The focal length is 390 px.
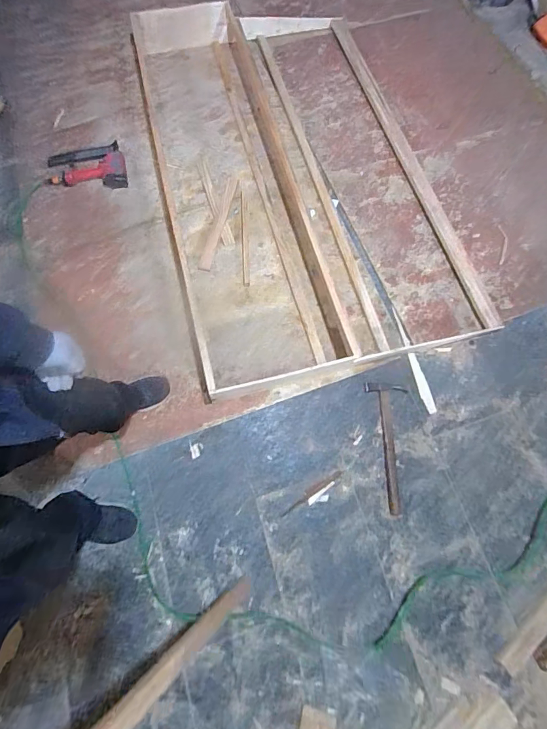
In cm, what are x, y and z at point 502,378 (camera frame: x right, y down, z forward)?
(82.4, 0.4, 153.7)

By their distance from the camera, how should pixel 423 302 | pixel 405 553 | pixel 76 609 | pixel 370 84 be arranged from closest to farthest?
1. pixel 76 609
2. pixel 405 553
3. pixel 423 302
4. pixel 370 84

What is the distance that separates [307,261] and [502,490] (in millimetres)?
999

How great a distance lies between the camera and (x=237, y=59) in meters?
1.629

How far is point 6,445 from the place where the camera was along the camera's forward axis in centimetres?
110.7

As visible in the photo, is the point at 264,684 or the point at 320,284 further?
the point at 320,284

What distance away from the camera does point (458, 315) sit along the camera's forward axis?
59.85 inches

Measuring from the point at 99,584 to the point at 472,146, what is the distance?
220.6cm

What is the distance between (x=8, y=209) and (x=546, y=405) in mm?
2251

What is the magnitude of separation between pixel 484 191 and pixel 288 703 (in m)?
1.911

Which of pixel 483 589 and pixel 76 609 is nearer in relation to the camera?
pixel 76 609

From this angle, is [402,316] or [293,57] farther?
[293,57]

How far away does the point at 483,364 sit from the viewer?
1.533m

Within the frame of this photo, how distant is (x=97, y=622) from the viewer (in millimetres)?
1255

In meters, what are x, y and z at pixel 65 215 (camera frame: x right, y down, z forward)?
(-0.872, -0.643, 1.490)

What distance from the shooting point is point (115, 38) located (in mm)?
1708

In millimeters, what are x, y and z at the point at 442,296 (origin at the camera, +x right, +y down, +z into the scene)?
(642, -300, 1532)

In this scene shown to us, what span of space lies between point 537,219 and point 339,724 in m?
1.882

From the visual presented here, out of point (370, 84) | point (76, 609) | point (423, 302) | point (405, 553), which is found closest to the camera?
point (76, 609)

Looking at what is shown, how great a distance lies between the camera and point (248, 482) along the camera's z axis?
133.8 centimetres

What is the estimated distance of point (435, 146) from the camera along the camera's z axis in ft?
5.540

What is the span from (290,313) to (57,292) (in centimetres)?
89.9

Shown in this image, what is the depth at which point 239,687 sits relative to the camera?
1260 millimetres
